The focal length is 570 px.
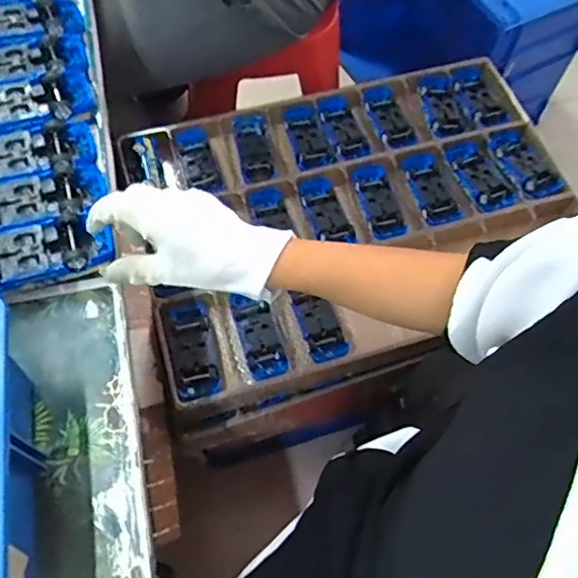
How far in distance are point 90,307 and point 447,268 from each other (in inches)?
12.45

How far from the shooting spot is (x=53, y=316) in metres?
0.510

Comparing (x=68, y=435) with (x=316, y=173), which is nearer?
(x=68, y=435)

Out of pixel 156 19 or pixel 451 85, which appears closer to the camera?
pixel 156 19

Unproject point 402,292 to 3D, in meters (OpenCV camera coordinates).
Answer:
(0.098, 0.003, 0.492)

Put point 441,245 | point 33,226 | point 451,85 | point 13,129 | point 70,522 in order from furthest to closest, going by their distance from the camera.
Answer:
1. point 451,85
2. point 441,245
3. point 13,129
4. point 33,226
5. point 70,522

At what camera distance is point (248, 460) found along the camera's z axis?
117.6 cm

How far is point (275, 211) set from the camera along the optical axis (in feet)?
2.859

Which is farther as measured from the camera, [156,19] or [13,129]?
[156,19]

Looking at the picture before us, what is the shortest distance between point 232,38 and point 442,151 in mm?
395

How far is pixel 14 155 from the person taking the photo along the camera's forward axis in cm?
54.0

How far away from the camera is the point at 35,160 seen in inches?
21.13

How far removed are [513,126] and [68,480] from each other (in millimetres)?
886

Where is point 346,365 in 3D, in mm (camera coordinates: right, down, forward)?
(76, 102, 758)

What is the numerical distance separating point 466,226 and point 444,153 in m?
0.143

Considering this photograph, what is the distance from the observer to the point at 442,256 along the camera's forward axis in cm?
50.0

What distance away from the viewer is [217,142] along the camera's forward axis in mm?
935

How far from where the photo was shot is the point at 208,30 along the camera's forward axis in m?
0.896

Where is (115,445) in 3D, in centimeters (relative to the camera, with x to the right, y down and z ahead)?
(-14.1, 12.7, 46.0)

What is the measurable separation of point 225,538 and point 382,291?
777 mm

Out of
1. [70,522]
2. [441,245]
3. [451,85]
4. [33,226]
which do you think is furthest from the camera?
[451,85]

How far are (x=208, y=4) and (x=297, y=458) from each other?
0.851m

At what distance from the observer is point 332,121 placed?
962mm
